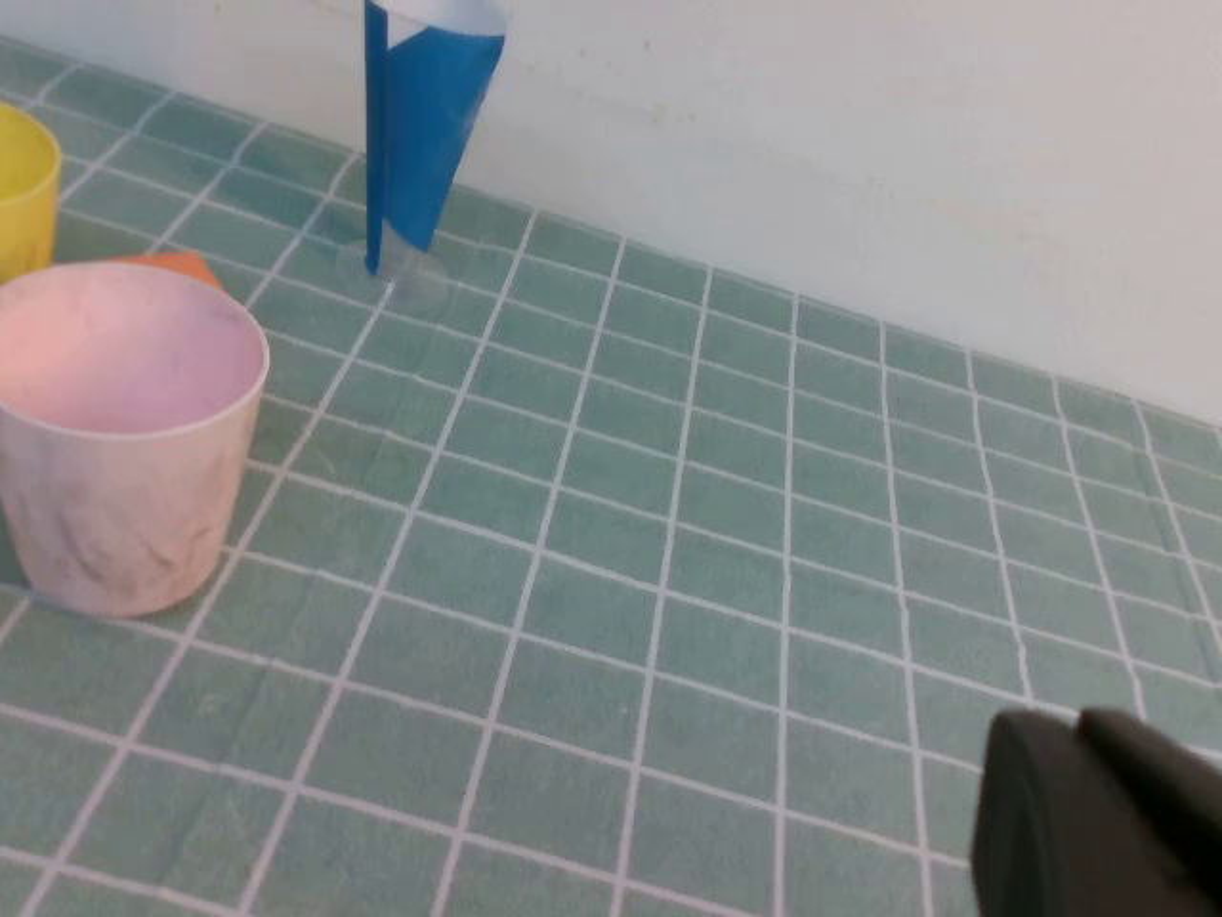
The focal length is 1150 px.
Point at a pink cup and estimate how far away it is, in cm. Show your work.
Location: (134, 367)
Opposite edges: (134, 266), (134, 614)
Span in the image = 614 - 266 = 348 px
True span ≈ 10.8 cm
Depth = focal length * true span / span in the image = 1150 * 10.8 / 348 = 35.7 cm
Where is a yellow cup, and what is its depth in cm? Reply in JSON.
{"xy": [31, 237], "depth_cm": 37.9}
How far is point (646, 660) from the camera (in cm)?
41.7
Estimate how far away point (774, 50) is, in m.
0.557
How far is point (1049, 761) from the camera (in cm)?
9.9
